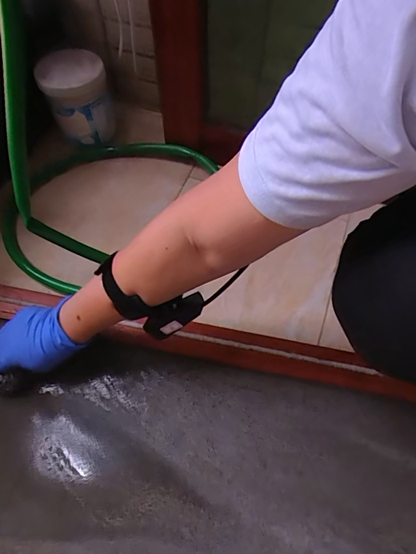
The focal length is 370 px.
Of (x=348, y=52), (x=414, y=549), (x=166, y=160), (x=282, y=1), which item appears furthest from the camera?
(x=166, y=160)

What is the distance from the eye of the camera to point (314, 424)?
468 mm

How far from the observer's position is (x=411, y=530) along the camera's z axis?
1.345 feet

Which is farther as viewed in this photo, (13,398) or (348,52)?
(13,398)

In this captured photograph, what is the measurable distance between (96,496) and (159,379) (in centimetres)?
15.2

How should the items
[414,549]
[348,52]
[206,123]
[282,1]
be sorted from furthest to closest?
[206,123] → [282,1] → [414,549] → [348,52]

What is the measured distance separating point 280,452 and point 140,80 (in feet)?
2.360

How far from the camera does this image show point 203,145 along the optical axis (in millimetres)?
680

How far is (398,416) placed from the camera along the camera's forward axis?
1.547 feet

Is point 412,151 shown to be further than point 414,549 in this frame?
No

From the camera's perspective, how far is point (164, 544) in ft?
1.346

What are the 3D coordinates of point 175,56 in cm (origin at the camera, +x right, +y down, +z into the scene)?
(-4.7, -31.3, 52.0)

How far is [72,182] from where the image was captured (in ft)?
2.288

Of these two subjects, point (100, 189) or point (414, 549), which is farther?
point (100, 189)

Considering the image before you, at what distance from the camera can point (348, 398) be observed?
1.575ft

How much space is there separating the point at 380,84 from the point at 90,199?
0.599 m

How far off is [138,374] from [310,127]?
403 mm

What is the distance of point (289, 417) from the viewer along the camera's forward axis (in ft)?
1.551

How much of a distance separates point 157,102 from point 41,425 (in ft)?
2.231

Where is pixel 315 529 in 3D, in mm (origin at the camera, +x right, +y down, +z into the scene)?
(122, 285, 414)

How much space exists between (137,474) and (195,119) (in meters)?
0.549

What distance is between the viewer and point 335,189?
20.0 cm

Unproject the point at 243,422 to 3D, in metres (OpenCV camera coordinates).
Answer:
(0.046, 0.188, 0.471)
